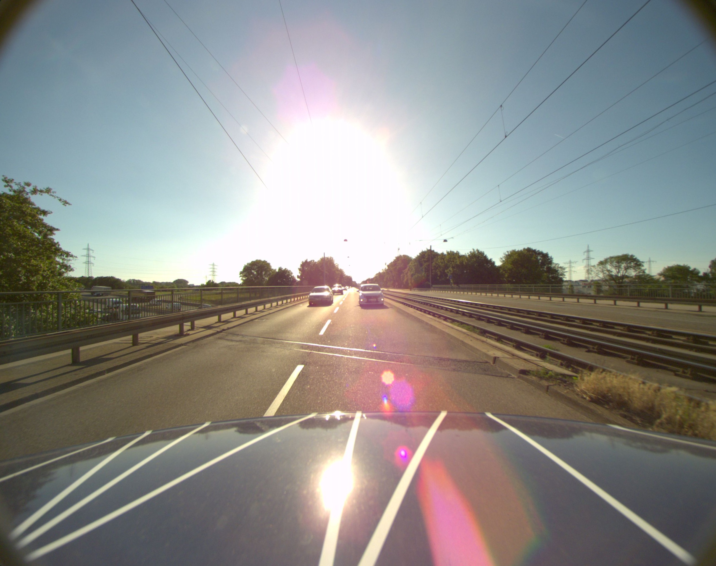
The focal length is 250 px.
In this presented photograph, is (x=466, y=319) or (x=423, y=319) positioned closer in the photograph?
(x=423, y=319)

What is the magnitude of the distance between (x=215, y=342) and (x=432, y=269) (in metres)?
65.2

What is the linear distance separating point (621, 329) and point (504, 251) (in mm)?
75490

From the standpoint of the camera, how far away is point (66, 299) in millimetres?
9117

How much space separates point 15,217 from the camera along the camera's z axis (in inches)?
322

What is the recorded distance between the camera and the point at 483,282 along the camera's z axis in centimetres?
5208

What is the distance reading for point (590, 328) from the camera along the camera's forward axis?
27.6 feet

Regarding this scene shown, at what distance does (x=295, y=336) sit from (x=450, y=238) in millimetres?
31325

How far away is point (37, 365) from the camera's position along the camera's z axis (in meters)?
4.11

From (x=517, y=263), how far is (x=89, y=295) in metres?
80.4

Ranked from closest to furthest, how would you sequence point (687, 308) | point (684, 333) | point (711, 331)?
point (684, 333)
point (711, 331)
point (687, 308)

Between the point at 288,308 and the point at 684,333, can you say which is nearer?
the point at 684,333

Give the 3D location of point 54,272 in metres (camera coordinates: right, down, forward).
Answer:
(-11.75, -0.51, 9.67)

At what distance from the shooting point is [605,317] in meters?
11.1

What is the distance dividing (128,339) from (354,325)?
6527 mm

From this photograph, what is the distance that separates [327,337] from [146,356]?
4483mm

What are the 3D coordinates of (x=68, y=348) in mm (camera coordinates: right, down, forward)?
(-5326, 1153, 4599)

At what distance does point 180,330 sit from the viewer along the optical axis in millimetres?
7561

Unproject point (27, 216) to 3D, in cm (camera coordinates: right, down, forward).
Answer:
(-1073, -224, 813)

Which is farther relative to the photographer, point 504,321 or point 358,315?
point 358,315

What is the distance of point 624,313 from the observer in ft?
41.6

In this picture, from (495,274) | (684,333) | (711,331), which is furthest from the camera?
(495,274)

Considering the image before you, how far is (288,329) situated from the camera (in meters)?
9.49
